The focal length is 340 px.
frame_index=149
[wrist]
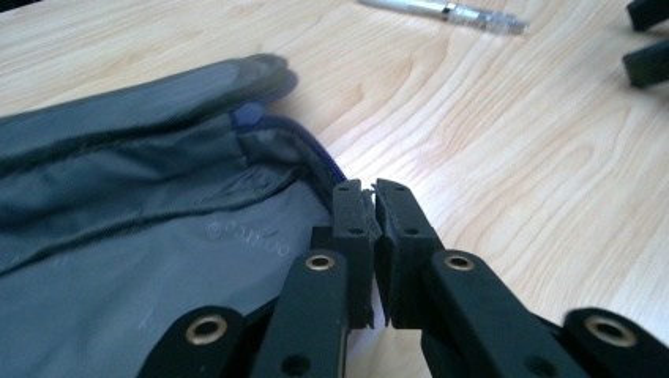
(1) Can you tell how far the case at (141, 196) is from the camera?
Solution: 16.9cm
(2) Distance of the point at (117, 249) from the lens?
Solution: 16.2cm
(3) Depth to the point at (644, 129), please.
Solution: 19.1cm
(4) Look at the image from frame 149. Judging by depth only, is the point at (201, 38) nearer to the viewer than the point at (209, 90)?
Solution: nope
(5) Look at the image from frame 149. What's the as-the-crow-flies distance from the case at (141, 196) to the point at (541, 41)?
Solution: 29.1cm
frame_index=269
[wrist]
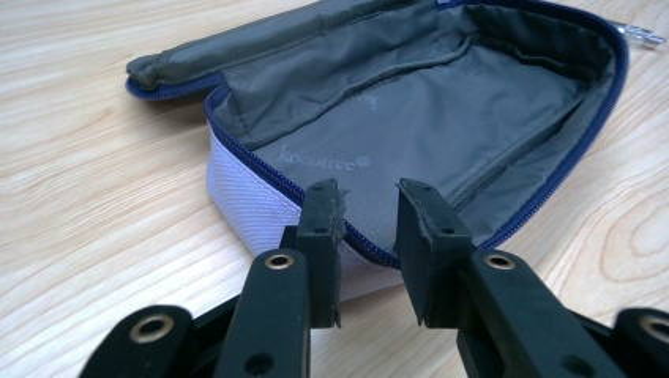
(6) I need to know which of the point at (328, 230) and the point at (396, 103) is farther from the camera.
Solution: the point at (396, 103)
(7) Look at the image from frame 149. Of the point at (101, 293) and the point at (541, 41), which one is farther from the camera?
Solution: the point at (541, 41)
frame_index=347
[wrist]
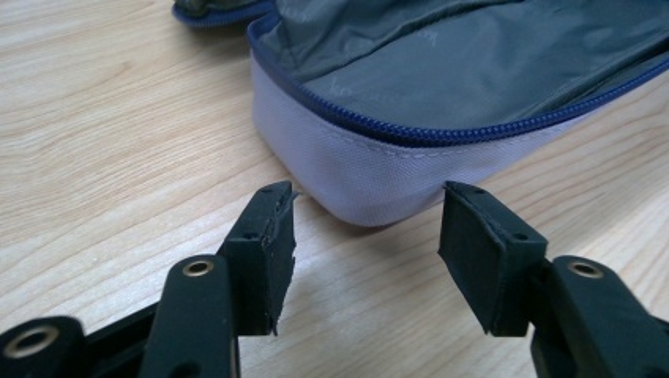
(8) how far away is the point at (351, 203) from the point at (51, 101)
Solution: 16.3cm
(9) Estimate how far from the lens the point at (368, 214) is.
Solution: 11.8cm
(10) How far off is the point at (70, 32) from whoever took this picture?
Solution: 20.3cm
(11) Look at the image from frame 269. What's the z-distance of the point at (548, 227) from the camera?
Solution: 15.6cm
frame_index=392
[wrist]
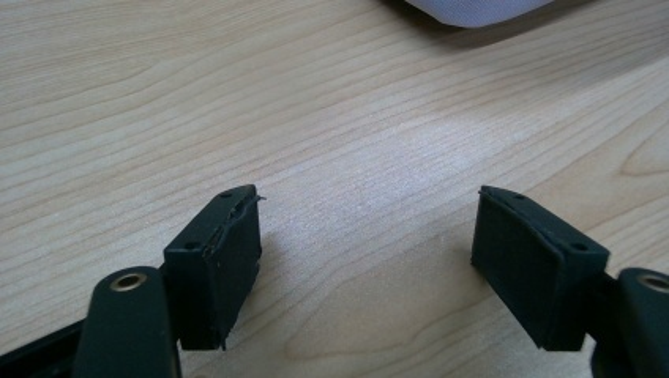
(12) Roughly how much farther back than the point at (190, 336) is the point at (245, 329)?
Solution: 2.7cm
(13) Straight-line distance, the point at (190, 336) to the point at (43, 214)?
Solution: 8.2cm
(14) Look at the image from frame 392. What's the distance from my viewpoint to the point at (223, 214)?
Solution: 7.5cm
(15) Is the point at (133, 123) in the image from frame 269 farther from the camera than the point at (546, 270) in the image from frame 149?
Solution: yep
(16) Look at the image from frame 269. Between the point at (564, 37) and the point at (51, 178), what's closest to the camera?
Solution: the point at (51, 178)
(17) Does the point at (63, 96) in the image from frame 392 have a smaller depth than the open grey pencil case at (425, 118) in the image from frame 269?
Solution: yep
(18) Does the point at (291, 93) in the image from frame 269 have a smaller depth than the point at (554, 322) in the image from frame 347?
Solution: nope
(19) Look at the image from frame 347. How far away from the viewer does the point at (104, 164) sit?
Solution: 14.6cm
